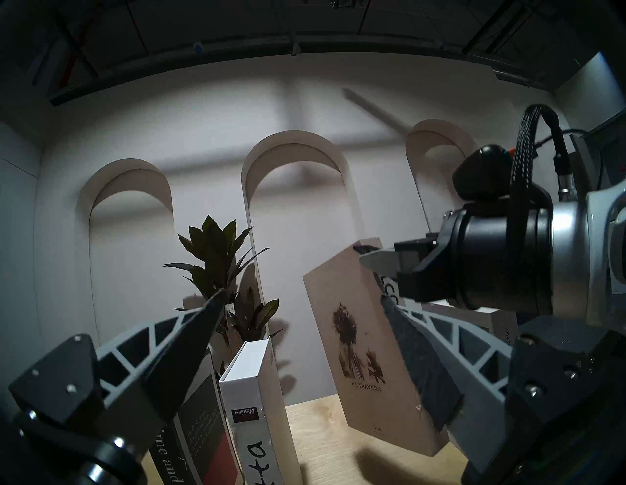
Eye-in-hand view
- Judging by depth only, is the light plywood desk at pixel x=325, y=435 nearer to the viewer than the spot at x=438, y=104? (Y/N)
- Y.
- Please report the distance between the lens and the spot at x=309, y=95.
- Roughly 1.83 meters.
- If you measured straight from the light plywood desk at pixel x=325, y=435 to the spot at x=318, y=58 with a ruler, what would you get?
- Roughly 2.49 meters.
